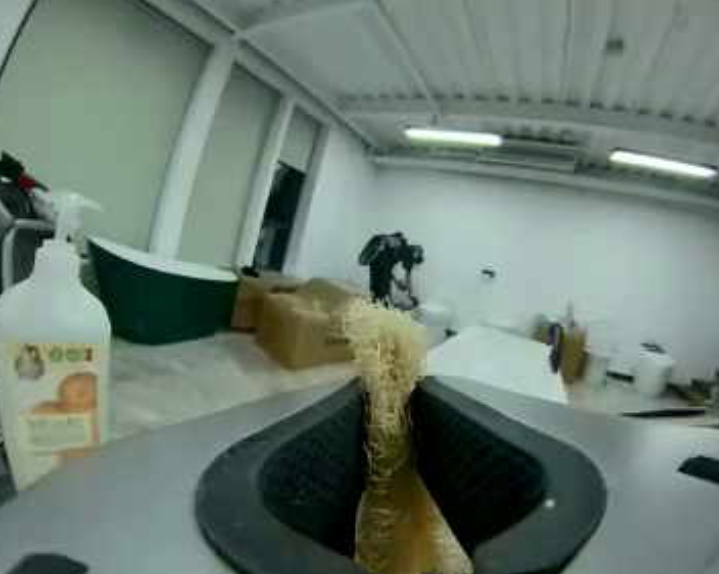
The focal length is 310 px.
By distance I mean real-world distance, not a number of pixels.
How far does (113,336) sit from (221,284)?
91.1 cm

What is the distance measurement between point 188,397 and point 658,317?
5.154 meters

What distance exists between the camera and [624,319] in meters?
3.410

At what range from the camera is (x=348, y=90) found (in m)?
3.419

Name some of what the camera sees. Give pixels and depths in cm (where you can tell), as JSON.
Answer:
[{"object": "dark green tub", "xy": [166, 287], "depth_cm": 205.7}, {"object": "tan loofah scrubber", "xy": [389, 440]}, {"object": "pump soap bottle", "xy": [54, 374]}]

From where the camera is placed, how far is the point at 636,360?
3250 mm

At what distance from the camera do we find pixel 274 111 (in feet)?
10.726

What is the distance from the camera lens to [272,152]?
129.35 inches

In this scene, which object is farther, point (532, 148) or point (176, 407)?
point (532, 148)

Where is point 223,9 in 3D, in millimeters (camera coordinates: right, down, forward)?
(-1287, -2373, 1968)

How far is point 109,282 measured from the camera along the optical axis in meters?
1.849

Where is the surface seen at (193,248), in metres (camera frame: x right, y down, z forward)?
(-1.687, -0.345, 2.963)

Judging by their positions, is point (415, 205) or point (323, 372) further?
point (415, 205)

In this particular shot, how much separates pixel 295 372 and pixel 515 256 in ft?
11.053

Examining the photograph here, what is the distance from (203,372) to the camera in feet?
6.567

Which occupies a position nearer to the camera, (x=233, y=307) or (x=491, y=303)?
(x=233, y=307)

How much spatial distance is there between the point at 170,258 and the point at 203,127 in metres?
1.252

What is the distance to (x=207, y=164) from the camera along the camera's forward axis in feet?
9.221
